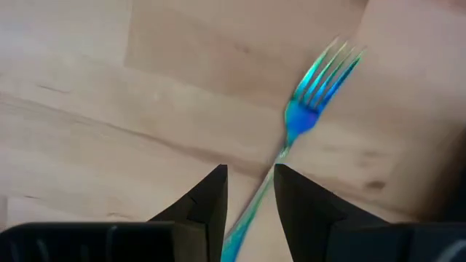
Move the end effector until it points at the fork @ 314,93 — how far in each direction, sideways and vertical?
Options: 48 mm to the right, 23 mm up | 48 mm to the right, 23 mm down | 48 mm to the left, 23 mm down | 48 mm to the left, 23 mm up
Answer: 48 mm to the right, 23 mm up
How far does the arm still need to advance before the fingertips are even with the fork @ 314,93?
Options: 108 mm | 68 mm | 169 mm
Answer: 68 mm
